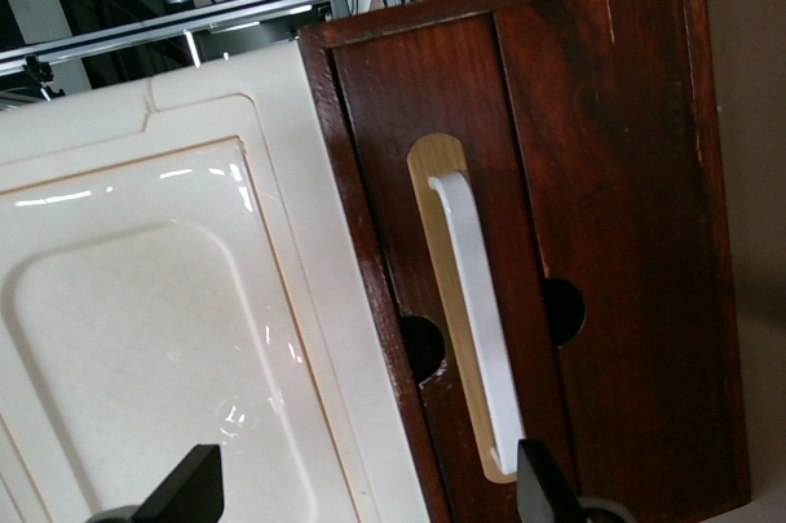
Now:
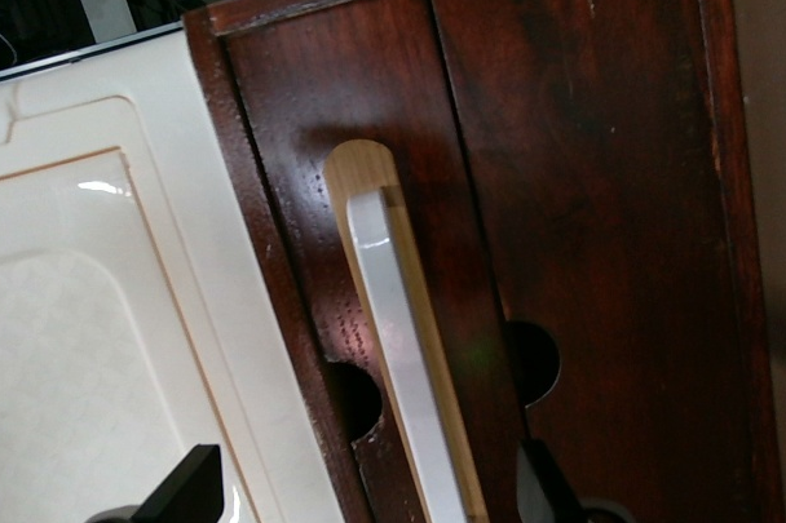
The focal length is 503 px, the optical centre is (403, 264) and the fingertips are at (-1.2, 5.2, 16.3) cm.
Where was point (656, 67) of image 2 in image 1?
[657, 83]
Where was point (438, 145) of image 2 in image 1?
[497, 139]
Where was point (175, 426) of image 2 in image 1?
[270, 375]
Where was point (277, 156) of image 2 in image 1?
[370, 145]
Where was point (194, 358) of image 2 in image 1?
[291, 316]
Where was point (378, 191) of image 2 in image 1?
[457, 172]
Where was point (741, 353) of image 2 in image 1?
[716, 302]
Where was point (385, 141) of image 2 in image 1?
[457, 135]
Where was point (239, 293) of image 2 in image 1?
[333, 259]
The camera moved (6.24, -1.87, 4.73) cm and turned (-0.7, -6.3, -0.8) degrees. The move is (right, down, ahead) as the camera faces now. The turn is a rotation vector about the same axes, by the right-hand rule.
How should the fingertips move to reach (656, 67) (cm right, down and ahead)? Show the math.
In image 1: (657, 83)
Lens distortion: small
Corrected for the turn = (657, 83) rotated by (0.7, 6.3, 0.8) degrees = (735, 68)
Shift in x = 735 - 656 = 79 px
Pixels from centre = 735 - 403 = 332 px
Depth = (focal length * move right - pixels from centre * move ahead) / shift = (503 * 6.24 - 332 * 4.73) / 79 = (3138.72 - 1570.36) / 79 = 1568.36 / 79 = 19.9 cm
Right of the camera = (x - centre x) * depth / focal length = (656 - 403) * 19.9 / 503 = 10.0 cm
Down from the camera = (y - centre y) * depth / focal length = (67 - 264) * 19.9 / 503 = -7.8 cm
From the fingertips = (right, down, depth) - fingertips = (10.0, -7.8, 19.9) - (-1.2, 5.2, 16.3) = (11.2, -13.0, 3.6) cm
Between the fingers? no
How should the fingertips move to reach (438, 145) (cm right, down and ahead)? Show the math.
In image 1: (497, 139)
Lens distortion: small
Corrected for the turn = (497, 139) rotated by (0.7, 6.3, 0.8) degrees = (558, 131)
Shift in x = 558 - 438 = 120 px
Pixels from centre = 558 - 403 = 155 px
Depth = (focal length * move right - pixels from centre * move ahead) / shift = (503 * 6.24 - 155 * 4.73) / 120 = (3138.72 - 733.15) / 120 = 2405.57 / 120 = 20.0 cm
Right of the camera = (x - centre x) * depth / focal length = (438 - 403) * 20.0 / 503 = 1.4 cm
Down from the camera = (y - centre y) * depth / focal length = (145 - 264) * 20.0 / 503 = -4.7 cm
From the fingertips = (right, down, depth) - fingertips = (1.4, -4.7, 20.0) - (-1.2, 5.2, 16.3) = (2.6, -9.9, 3.7) cm
Between the fingers? no
